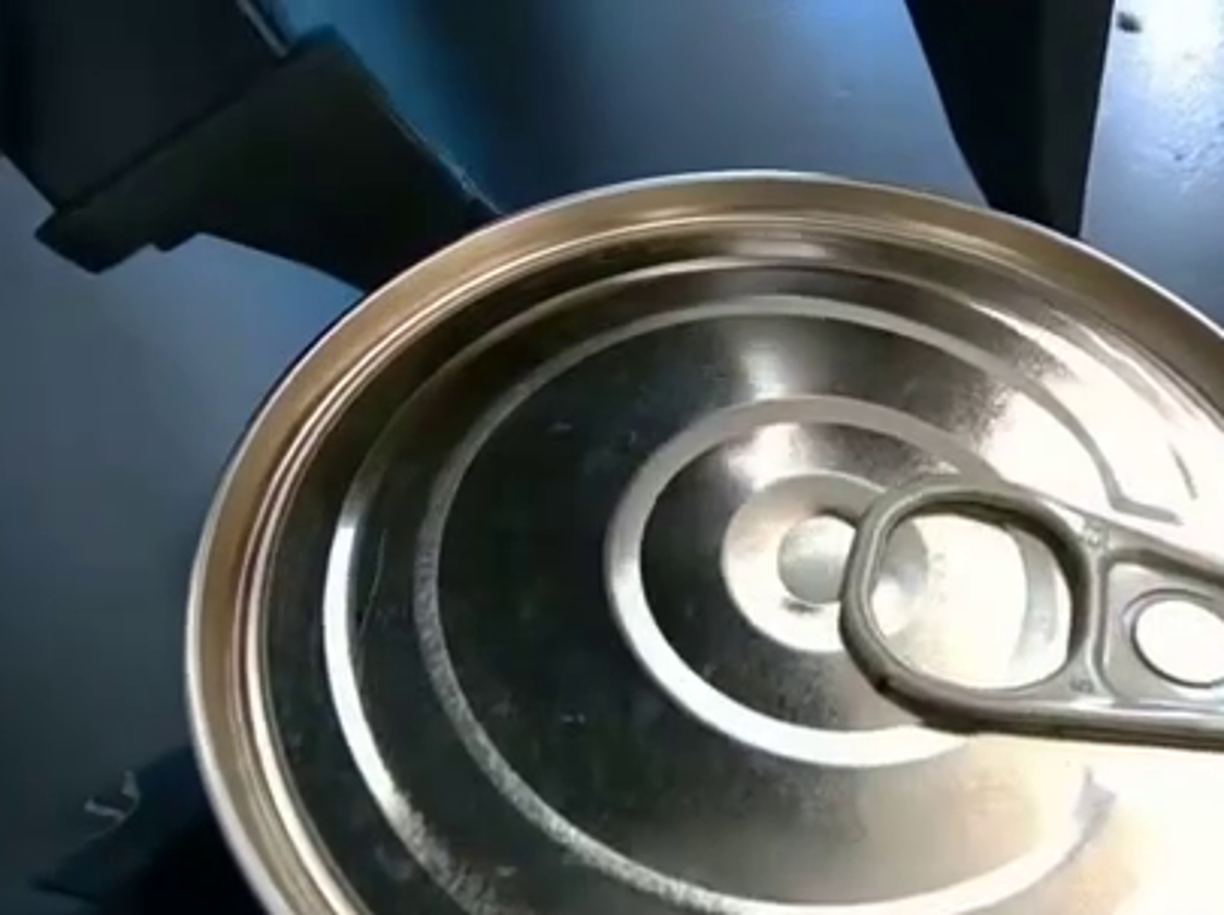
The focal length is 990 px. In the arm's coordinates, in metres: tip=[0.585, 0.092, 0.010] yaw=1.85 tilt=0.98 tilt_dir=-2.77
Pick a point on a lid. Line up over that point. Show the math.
Lid: at (817, 687)
Where the gripper would land: (774, 705)
Gap right in the image ≈ 0.004 m
Gap up in the image ≈ -0.014 m
Image right, in the arm's axes = (cos(yaw), sin(yaw)) = (cos(1.85), sin(1.85)) = (-0.276, 0.961)
Image up, in the arm's axes = (-sin(yaw), cos(yaw)) = (-0.961, -0.276)
Move = gap right × image right + gap up × image up = 0.004 × (-0.276, 0.961) + (-0.014) × (-0.961, -0.276) = (0.012, 0.008) m
Target = tip + move = (0.585, 0.092) + (0.012, 0.008) = (0.597, 0.100) m
Length of the move = √(0.012² + 0.008²) = 0.014 m
Lined up before moving (within 0.02 m)? 0.014 < 0.02, so yes
